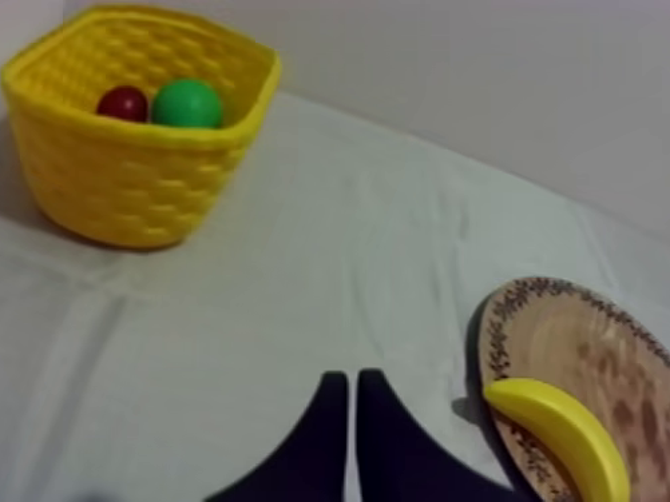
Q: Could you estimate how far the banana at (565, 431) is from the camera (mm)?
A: ~324 mm
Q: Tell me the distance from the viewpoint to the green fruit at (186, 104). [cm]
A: ~41.4 cm
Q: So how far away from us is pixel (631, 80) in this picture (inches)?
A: ~23.4 in
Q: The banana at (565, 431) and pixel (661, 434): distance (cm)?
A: ~16.1 cm
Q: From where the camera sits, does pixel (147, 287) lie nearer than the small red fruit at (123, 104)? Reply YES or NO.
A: YES
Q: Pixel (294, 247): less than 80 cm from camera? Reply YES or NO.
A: YES
